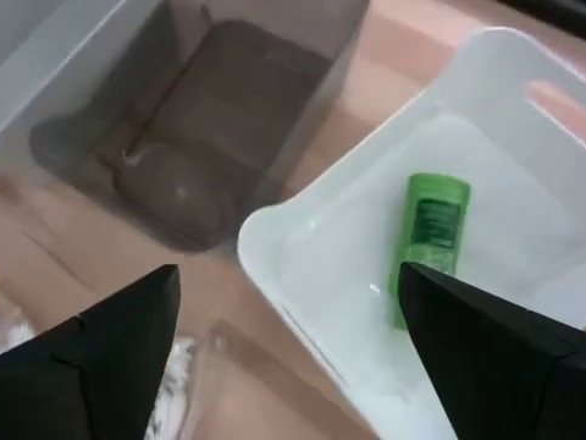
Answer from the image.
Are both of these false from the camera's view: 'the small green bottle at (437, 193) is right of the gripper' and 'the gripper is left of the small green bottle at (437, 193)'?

no

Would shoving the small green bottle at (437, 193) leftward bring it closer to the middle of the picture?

yes

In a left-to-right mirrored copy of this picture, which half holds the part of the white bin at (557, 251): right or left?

left

